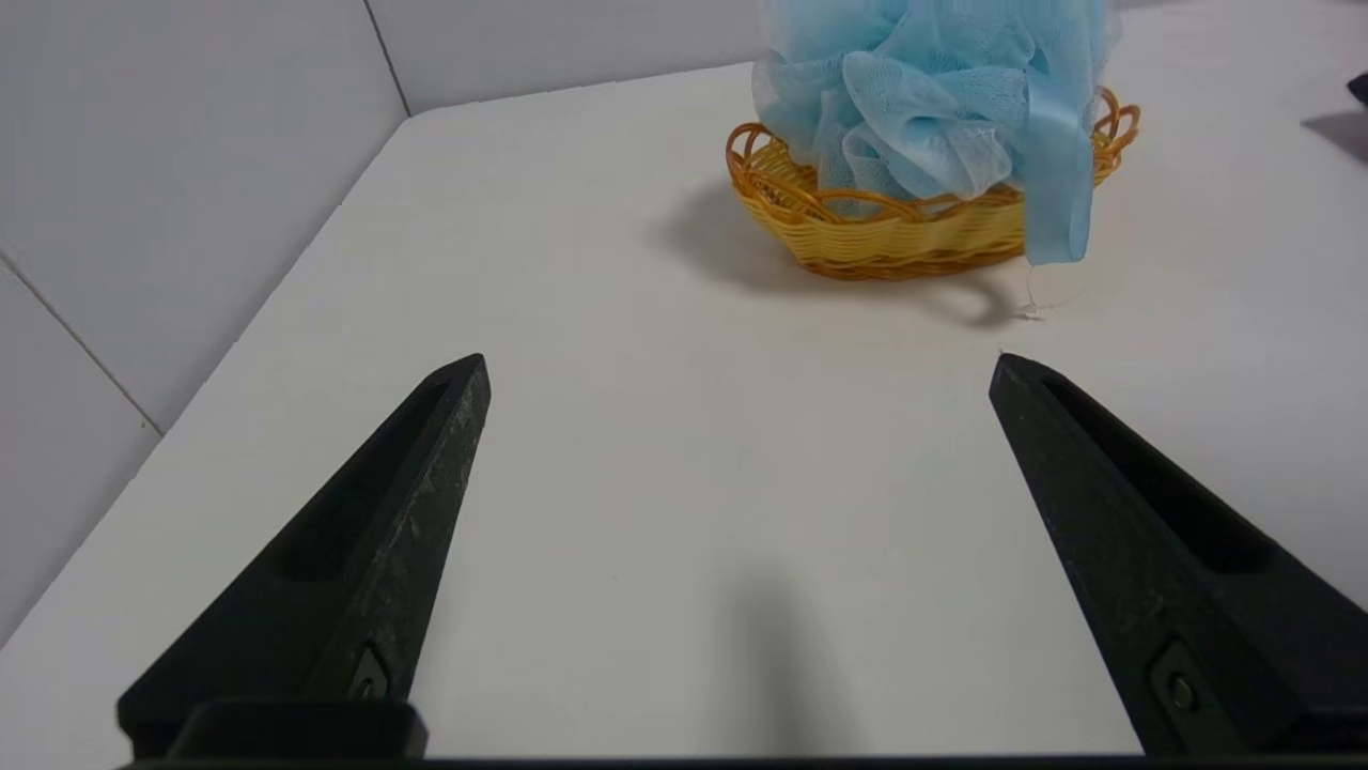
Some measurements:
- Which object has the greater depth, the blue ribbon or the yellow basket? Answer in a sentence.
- The yellow basket is deeper.
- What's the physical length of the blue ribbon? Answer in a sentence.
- It comes to about 6.3cm.
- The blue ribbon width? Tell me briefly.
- The blue ribbon: about 2.3cm.
